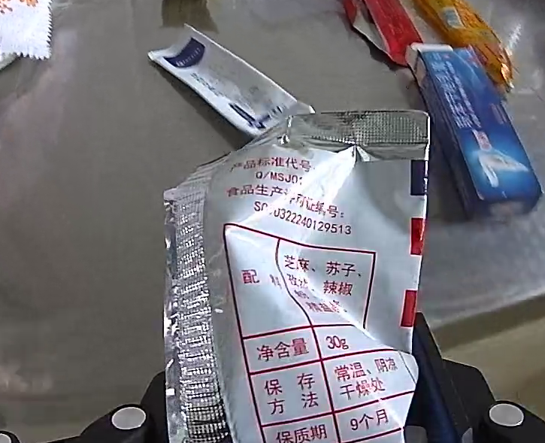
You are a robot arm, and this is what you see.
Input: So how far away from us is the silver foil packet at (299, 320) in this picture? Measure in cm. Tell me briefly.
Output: Looks like 8.4 cm.
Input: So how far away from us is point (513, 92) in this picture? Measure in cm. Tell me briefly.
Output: Looks like 31.4 cm.
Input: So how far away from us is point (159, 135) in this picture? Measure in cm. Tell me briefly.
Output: Looks like 27.1 cm.
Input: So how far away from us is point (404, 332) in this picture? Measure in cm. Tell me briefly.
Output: Looks like 9.0 cm.
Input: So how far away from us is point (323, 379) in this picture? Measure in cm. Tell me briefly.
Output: Looks like 7.8 cm.
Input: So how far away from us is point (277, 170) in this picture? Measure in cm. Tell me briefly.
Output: Looks like 9.4 cm.
